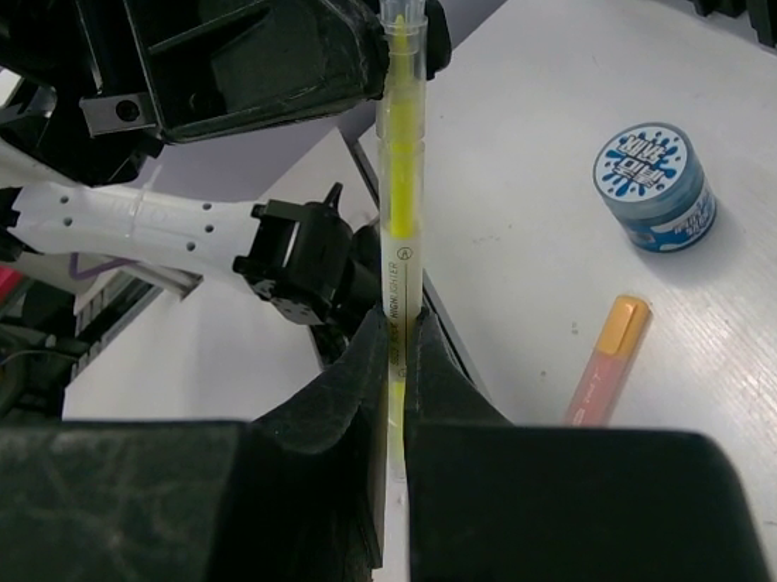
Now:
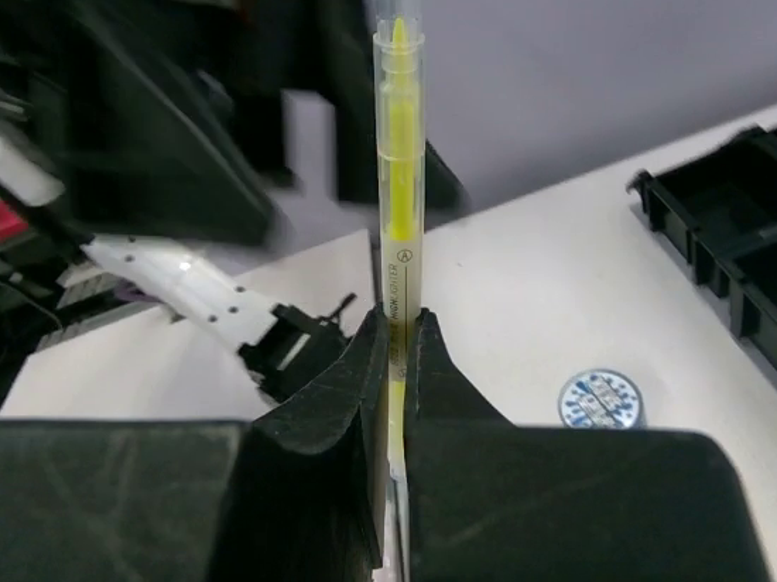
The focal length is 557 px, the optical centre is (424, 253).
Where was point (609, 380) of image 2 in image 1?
[642, 135]
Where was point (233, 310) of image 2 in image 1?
[209, 229]
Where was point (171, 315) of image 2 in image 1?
[178, 292]
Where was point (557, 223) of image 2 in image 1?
[528, 30]
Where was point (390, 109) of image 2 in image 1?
moved
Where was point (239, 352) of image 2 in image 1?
[234, 269]
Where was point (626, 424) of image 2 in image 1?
[677, 172]
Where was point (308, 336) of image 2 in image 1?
[300, 223]
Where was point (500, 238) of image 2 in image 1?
[474, 72]
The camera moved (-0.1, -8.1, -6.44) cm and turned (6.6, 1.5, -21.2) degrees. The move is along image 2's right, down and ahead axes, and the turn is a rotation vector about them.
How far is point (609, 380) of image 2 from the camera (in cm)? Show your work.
In image 1: (642, 135)
Lens distortion: small
Without the rotation = (642, 135) rotated by (-6.6, -1.5, 21.2) degrees = (639, 282)
Disparity in y = 282 - 380 = -98 px
Pixels from centre = 282 - 253 = 29 px
Depth = (focal length * move down - pixels from centre * move ahead) / disparity = (557 * (-8.1) - 29 * (-6.44)) / (-98) = (-4511.7 - (-186.76)) / (-98) = -4324.94 / (-98) = 44.1 cm
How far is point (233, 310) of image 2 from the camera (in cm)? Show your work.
In image 1: (209, 229)
Lens distortion: small
Without the rotation = (209, 229) rotated by (-6.6, -1.5, 21.2) degrees = (206, 213)
Disparity in y = 213 - 310 = -97 px
Pixels from centre = 213 - 253 = -40 px
Depth = (focal length * move down - pixels from centre * move ahead) / disparity = (557 * (-8.1) - (-40) * (-6.44)) / (-97) = (-4511.7 - 257.6) / (-97) = -4769.3 / (-97) = 49.2 cm
